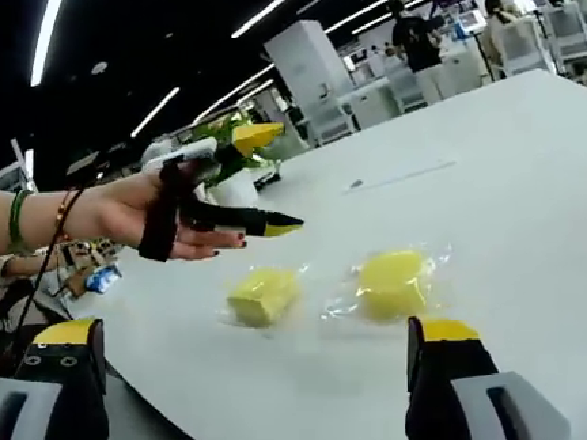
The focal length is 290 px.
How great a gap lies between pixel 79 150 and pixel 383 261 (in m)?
5.967

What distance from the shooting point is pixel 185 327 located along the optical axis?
1.529ft

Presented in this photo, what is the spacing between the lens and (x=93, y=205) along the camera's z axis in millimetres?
229

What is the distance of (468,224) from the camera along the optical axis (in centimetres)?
34.1

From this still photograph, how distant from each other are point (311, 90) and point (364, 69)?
1.250 metres

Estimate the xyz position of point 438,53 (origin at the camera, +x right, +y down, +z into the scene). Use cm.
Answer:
(153.6, -161.5, 228.1)

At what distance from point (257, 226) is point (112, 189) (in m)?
0.161

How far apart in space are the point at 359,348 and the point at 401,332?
4.6cm

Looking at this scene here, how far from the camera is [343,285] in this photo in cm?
38.3

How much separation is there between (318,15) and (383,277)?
22.592 ft

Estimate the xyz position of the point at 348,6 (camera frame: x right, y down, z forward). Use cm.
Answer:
(146.3, -485.7, 519.9)

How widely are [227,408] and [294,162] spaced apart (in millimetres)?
1168

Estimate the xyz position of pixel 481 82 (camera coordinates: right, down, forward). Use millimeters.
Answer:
(2126, -1414, 2373)

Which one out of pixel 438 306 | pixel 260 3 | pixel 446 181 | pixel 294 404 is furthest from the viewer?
pixel 260 3

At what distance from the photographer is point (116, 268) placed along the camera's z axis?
1039 mm

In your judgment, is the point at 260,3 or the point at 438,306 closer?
the point at 438,306

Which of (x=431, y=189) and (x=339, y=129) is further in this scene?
(x=339, y=129)

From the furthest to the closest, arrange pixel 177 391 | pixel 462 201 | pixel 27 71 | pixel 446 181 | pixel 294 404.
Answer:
pixel 27 71
pixel 446 181
pixel 462 201
pixel 177 391
pixel 294 404

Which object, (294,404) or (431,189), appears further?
(431,189)

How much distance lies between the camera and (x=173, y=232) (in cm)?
26.5

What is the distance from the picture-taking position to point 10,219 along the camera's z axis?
7.33 inches

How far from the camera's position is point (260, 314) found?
377 mm

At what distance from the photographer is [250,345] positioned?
355mm
